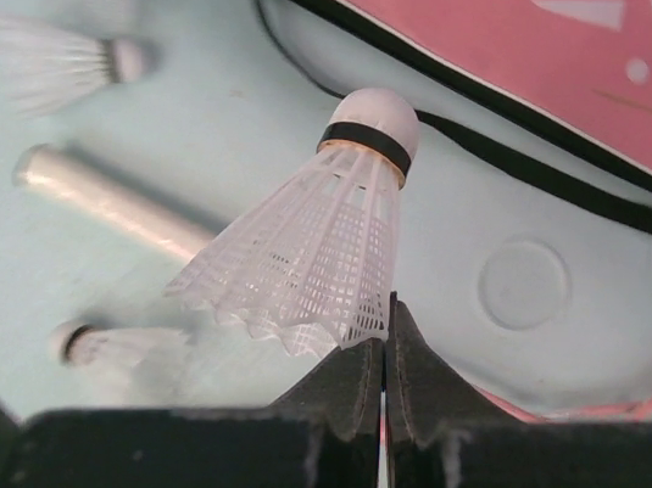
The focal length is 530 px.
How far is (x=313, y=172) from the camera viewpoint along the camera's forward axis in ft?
0.435

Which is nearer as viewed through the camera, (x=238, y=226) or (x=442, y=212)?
(x=238, y=226)

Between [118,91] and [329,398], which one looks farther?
[118,91]

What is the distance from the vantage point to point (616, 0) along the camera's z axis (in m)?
0.350

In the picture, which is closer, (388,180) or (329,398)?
(329,398)

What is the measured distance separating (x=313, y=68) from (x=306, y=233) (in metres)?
0.269

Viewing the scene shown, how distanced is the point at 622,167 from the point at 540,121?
67 millimetres

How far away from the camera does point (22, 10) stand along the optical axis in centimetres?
36.9

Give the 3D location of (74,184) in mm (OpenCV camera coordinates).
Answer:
(-152, -36, 341)

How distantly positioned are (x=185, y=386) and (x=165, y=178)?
0.453 ft

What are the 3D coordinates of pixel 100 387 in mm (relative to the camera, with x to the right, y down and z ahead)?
(-146, 94, 362)

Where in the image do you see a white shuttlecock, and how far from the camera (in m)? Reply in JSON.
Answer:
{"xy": [321, 237], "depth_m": 0.123}

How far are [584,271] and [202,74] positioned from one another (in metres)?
0.299

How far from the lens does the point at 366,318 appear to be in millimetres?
119

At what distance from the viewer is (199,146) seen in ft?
1.197

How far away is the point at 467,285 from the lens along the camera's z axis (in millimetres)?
360

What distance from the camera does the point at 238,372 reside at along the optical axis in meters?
0.359

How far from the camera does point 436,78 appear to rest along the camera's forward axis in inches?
14.12
